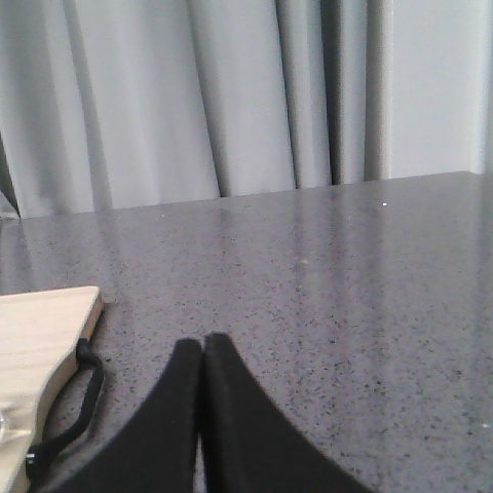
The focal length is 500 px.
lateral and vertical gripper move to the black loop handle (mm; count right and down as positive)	-78, 109
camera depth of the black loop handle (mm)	239
